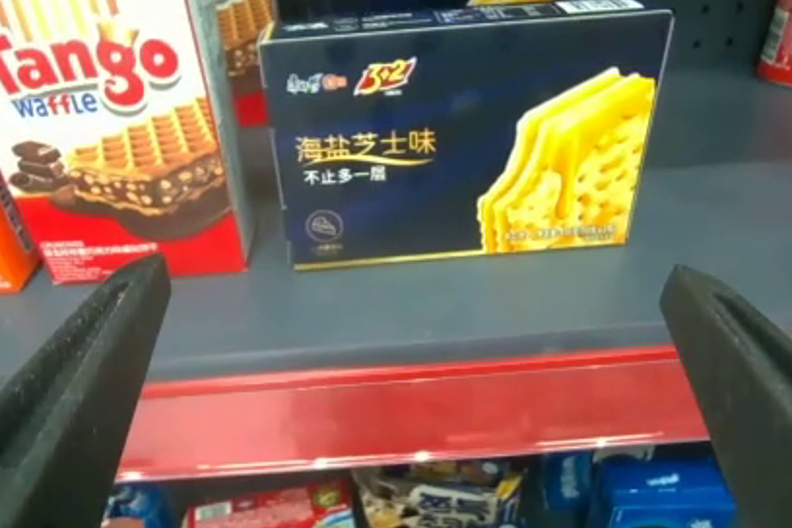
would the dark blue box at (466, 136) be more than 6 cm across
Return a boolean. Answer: true
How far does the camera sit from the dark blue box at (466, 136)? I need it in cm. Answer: It's 24.9 cm away.
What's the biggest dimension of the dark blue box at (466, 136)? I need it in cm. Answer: 14.9 cm or so.
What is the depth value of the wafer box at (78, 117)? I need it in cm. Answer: 23.1 cm or so.
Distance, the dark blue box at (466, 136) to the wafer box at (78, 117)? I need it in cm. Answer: 14.6 cm or so.
